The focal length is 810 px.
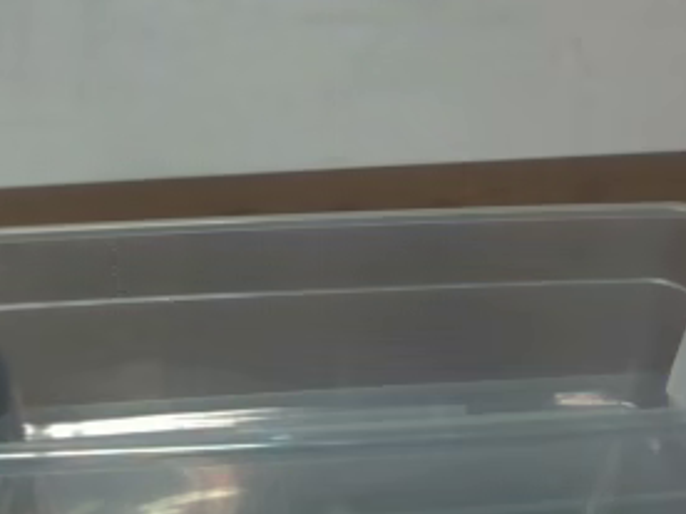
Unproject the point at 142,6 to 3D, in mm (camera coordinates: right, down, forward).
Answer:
(-137, -172, 549)

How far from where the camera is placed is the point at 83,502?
21.1 centimetres

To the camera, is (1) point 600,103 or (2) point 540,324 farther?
(1) point 600,103

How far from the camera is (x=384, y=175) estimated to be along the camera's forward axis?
62.5cm

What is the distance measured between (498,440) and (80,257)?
0.176m

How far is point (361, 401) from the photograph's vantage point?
36.5cm

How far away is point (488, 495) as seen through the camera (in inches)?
9.40

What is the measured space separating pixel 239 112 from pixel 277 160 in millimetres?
47

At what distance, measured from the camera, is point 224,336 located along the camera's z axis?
1.112 feet

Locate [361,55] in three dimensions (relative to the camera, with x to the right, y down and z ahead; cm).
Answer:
(1.3, -14.5, 59.1)

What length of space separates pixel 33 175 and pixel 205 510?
44.1 cm

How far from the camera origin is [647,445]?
238mm

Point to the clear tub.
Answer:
(356, 413)

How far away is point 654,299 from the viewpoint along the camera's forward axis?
0.349 meters

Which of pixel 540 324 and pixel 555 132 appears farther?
pixel 555 132

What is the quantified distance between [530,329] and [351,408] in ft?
0.284

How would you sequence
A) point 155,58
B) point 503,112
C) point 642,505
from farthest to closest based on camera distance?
1. point 503,112
2. point 155,58
3. point 642,505

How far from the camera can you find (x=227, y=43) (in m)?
0.571
